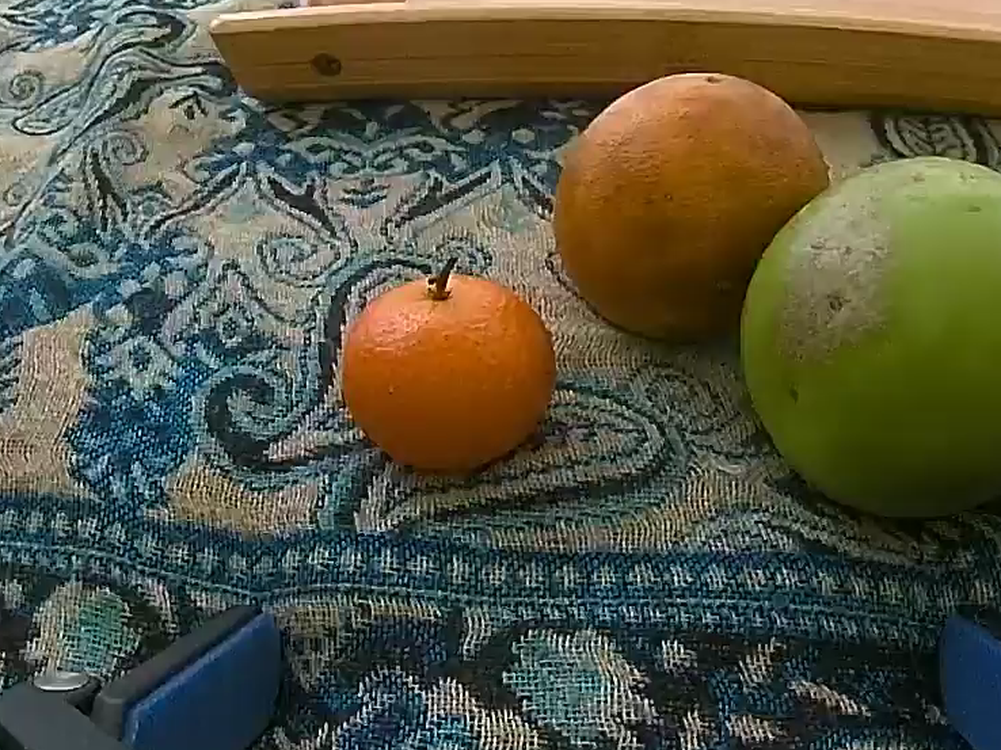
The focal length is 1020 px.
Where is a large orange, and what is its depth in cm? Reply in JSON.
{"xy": [677, 185], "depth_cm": 16.4}
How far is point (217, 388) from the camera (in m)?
0.177
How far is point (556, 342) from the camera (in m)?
0.186
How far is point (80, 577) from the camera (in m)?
0.144
